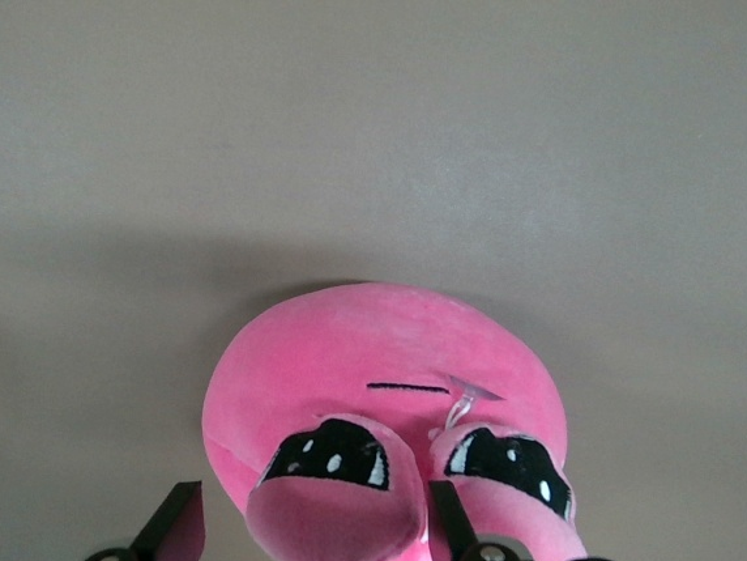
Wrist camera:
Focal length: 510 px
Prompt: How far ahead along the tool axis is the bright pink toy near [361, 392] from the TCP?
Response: It's 0.047 metres.

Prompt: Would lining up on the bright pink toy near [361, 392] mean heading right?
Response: Yes

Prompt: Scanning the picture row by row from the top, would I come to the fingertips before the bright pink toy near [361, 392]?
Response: No.

